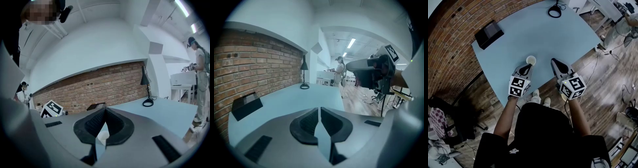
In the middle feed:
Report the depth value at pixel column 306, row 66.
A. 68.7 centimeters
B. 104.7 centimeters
A.
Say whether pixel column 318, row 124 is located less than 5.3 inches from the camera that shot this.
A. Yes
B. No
B.
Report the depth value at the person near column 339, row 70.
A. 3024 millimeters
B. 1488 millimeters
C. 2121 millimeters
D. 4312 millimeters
B.
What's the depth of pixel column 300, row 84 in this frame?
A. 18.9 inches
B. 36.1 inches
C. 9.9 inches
B.
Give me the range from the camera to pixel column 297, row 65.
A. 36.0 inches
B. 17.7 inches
A.
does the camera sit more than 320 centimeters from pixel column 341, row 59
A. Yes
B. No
B.
